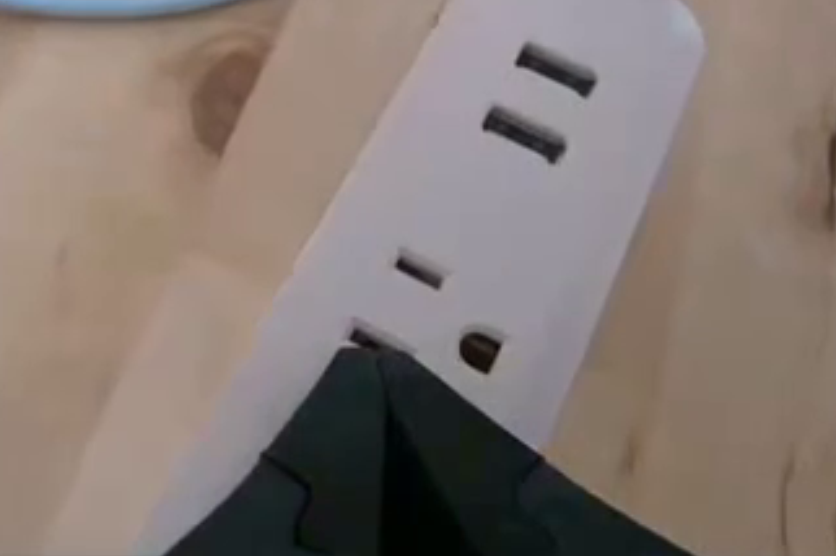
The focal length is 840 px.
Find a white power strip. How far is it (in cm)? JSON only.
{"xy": [458, 266], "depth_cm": 14.4}
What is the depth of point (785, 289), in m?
0.153
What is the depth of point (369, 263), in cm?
14.3
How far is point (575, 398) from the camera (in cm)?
14.0
